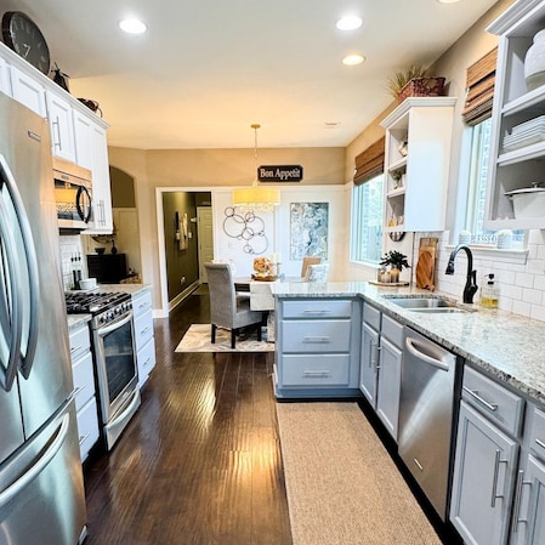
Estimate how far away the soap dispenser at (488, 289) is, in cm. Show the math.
Endpoints: (491, 272), (489, 309)
Actual size ≈ 22.8 cm
Apparent size = sqrt((491 - 489)^2 + (309 - 272)^2) = 37 px
Focal length ≈ 410 px
Distance from the camera = focal length * actual size / apparent size = 410 * 22.8 / 37 = 252.6 cm
